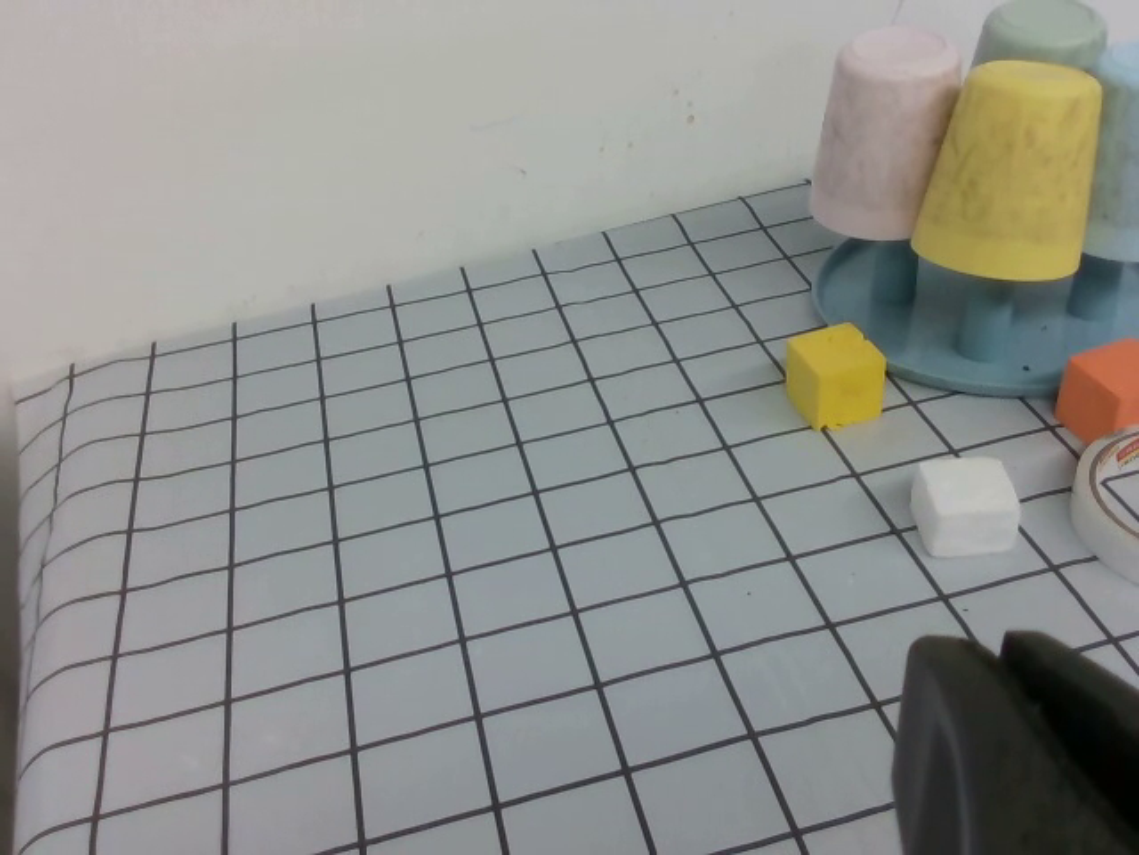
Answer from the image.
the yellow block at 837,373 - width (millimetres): 51
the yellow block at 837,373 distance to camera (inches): 20.5
